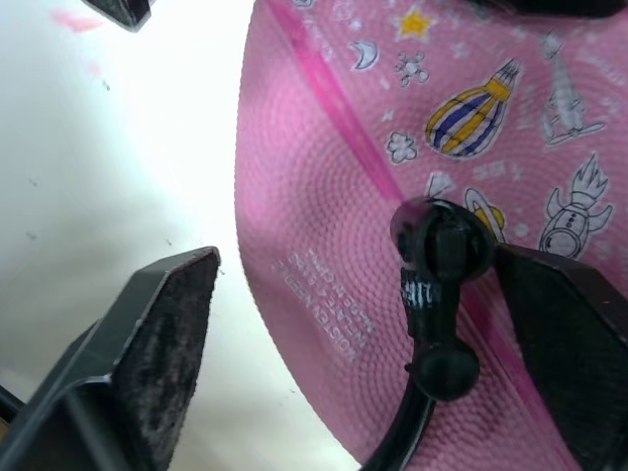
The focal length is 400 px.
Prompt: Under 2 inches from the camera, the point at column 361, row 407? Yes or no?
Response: no

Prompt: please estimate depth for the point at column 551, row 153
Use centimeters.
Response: 9.2 centimeters

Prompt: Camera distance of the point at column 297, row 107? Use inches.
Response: 3.9 inches

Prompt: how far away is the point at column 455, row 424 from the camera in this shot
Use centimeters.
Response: 9.1 centimeters

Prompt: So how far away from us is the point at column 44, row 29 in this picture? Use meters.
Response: 0.183 meters

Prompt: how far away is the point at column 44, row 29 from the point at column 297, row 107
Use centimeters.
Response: 16.0 centimeters

